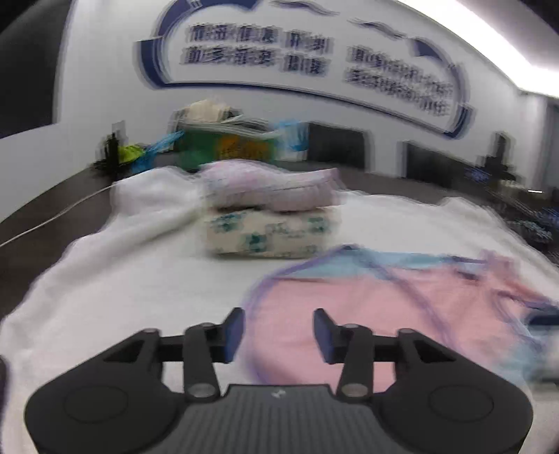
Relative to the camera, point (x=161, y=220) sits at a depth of 33.5 cm.
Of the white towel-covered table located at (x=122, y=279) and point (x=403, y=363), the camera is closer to point (x=403, y=363).
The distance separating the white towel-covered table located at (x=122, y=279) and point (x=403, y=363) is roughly 27.5 cm.
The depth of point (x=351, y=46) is 200.2 cm.
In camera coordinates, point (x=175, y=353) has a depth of 8.7 cm.
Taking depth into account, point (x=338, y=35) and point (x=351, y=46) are 18.8 cm apart.
